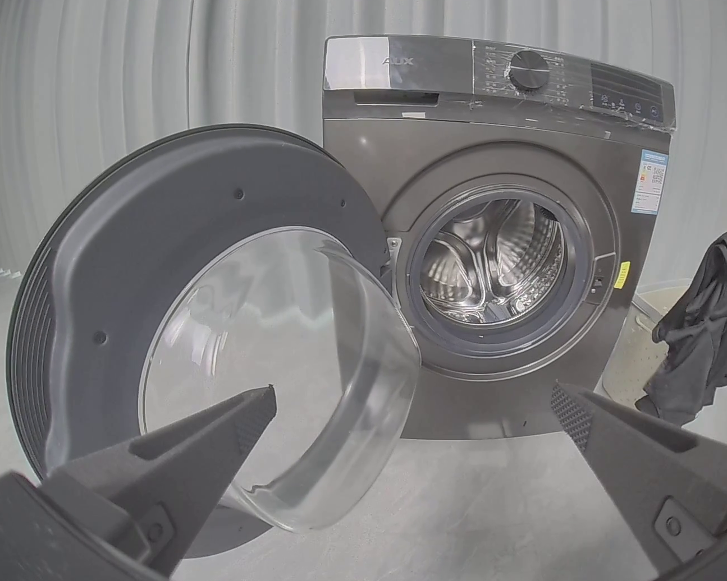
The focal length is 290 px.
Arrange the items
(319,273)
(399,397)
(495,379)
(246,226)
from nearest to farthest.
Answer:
(246,226) → (319,273) → (399,397) → (495,379)

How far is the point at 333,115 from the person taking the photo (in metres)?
0.384

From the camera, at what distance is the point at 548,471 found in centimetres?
57.8

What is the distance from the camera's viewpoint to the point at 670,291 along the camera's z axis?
0.640m

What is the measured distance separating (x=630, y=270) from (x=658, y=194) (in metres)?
0.156

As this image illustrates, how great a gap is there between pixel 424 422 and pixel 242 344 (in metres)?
0.552

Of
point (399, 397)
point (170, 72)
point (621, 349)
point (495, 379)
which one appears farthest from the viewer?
point (170, 72)

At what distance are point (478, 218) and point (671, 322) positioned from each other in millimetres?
507

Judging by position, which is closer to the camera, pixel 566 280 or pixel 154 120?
pixel 566 280

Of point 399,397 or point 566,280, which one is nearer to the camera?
point 399,397

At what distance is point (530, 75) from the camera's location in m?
0.289

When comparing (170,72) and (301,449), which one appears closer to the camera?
(301,449)

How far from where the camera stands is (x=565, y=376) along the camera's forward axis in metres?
0.552

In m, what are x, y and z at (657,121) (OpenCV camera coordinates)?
(0.475, -0.261, 0.272)

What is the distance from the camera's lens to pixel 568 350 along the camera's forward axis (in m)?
0.517

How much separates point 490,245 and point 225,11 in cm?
117.7

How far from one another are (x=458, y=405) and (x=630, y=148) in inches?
24.40

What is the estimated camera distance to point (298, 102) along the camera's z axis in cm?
83.0

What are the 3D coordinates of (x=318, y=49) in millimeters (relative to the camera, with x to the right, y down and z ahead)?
(-173, -756, 735)

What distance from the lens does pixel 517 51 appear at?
289mm

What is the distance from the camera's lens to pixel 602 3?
47.0 cm

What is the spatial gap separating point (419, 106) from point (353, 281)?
0.265 m

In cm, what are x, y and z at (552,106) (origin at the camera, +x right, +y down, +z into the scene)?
(27.1, -26.3, 31.1)
